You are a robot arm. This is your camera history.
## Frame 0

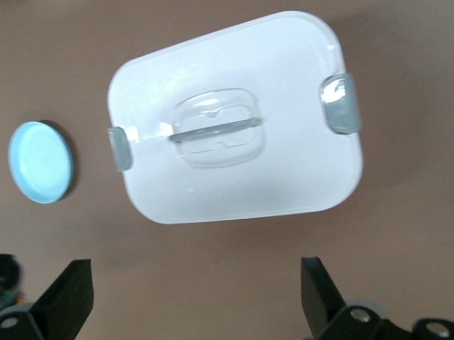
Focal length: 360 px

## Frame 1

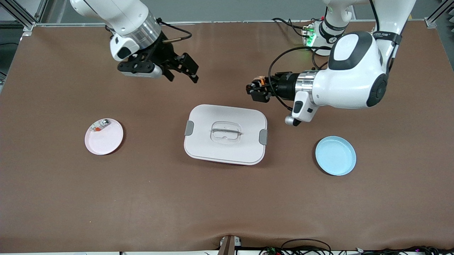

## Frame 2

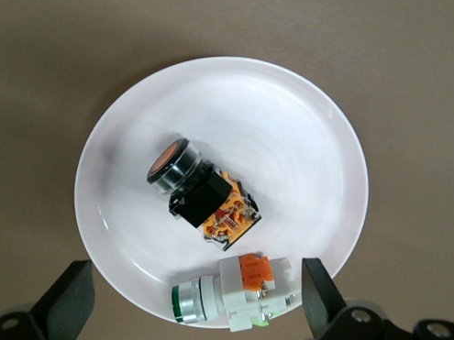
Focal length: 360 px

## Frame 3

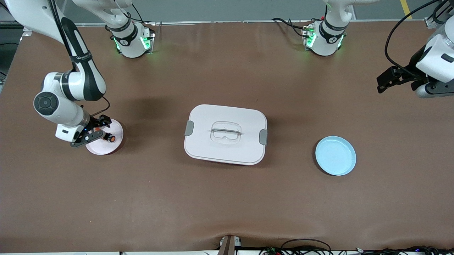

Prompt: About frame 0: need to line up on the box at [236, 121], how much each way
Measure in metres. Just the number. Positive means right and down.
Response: (+0.034, -0.045)

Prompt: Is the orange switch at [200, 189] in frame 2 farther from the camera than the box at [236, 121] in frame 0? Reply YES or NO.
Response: NO

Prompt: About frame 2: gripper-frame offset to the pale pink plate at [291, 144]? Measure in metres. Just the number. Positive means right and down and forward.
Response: (+0.058, -0.047, +0.070)

